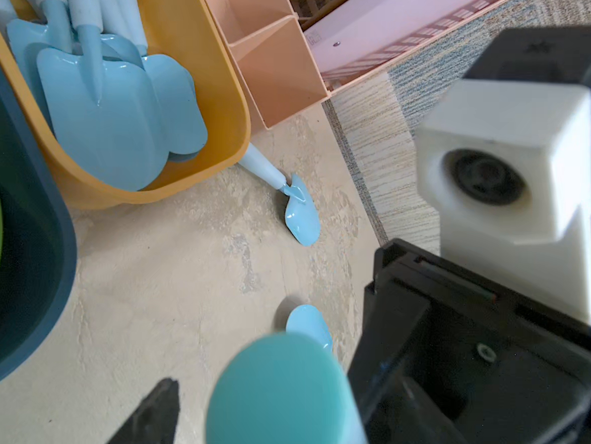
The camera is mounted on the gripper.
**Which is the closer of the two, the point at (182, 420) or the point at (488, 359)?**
The point at (488, 359).

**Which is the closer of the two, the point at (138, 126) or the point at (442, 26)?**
The point at (138, 126).

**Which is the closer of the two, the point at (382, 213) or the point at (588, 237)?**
The point at (588, 237).

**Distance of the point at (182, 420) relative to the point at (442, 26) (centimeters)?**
46.9cm.

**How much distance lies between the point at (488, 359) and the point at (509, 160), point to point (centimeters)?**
6.9cm.

